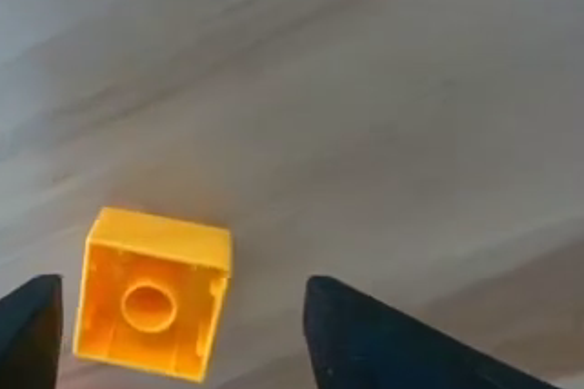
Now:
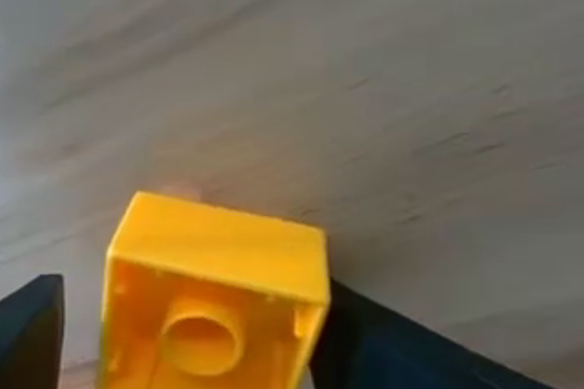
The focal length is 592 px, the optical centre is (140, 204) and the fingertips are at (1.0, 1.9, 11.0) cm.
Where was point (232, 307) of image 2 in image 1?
[169, 277]
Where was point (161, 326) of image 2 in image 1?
[121, 295]
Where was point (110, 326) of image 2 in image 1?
[86, 295]
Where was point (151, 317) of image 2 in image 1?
[115, 288]
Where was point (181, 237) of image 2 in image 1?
[134, 232]
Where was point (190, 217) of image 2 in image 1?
[139, 221]
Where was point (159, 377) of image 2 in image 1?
[119, 333]
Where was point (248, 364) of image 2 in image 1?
[181, 320]
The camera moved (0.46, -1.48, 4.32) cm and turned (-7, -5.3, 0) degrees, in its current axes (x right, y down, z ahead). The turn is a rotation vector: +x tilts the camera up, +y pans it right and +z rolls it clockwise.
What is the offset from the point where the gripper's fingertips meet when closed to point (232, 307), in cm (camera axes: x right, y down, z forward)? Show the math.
Same point in image 1: (169, 277)
Lens distortion: small
With the camera's turn undone = (169, 277) rotated by (7, 5.3, 0) degrees = (224, 205)
Shift in y = 205 - 307 = -102 px
Pixels from centre = 205 - 204 = 1 px
Depth = (focal length * move down - pixels from centre * move ahead) / shift = (592 * (-1.48) - 1 * 4.32) / (-102) = (-876.16 - 4.32) / (-102) = -880.48 / (-102) = 8.6 cm
Right of the camera = (x - centre x) * depth / focal length = (232 - 140) * 8.6 / 592 = 1.3 cm
Down from the camera = (y - centre y) * depth / focal length = (307 - 204) * 8.6 / 592 = 1.5 cm
Offset = (right, down, depth) - fingertips = (1.3, 1.5, 8.6) - (1.0, 1.9, 11.0) = (0.3, -0.4, -2.4) cm
Between the fingers? maybe
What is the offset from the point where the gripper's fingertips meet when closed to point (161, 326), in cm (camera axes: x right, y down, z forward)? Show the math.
Same point in image 1: (121, 295)
Lens distortion: small
With the camera's turn undone = (121, 295) rotated by (7, 5.3, 0) degrees = (176, 222)
Shift in y = 222 - 326 = -104 px
Pixels from centre = 222 - 204 = 18 px
Depth = (focal length * move down - pixels from centre * move ahead) / shift = (592 * (-1.48) - 18 * 4.32) / (-104) = (-876.16 - 77.76) / (-104) = -953.92 / (-104) = 9.2 cm
Right of the camera = (x - centre x) * depth / focal length = (161 - 140) * 9.2 / 592 = 0.3 cm
Down from the camera = (y - centre y) * depth / focal length = (326 - 204) * 9.2 / 592 = 1.9 cm
Offset = (right, down, depth) - fingertips = (0.3, 1.9, 9.2) - (1.0, 1.9, 11.0) = (-0.7, 0.0, -1.8) cm
Between the fingers? yes
